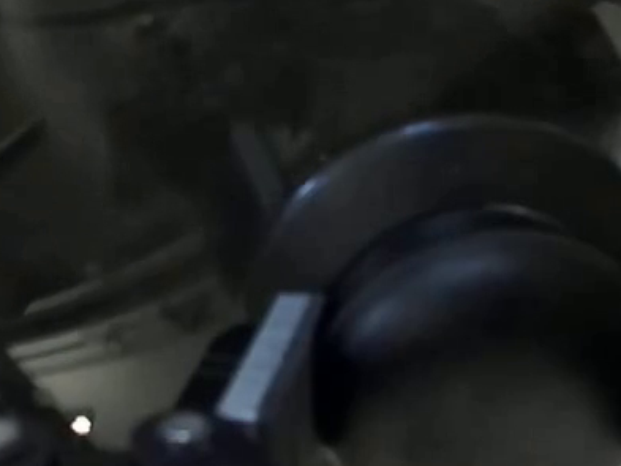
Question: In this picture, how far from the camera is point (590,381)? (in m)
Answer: Roughly 0.154 metres.

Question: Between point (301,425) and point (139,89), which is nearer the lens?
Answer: Point (301,425).

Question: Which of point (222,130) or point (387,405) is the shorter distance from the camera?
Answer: That's point (387,405).

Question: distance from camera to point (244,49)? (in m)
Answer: I'd estimate 0.183 metres.

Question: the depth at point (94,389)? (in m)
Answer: Around 0.208 metres.

